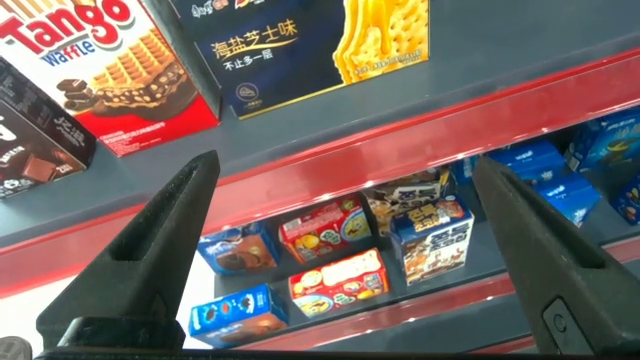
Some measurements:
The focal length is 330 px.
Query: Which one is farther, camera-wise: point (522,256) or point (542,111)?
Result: Point (542,111)
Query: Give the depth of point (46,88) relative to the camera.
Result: Roughly 223mm
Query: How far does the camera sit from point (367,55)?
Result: Roughly 234mm
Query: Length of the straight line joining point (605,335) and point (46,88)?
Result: Roughly 309mm
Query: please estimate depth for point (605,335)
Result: Roughly 68mm
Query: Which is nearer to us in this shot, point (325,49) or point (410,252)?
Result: Point (325,49)
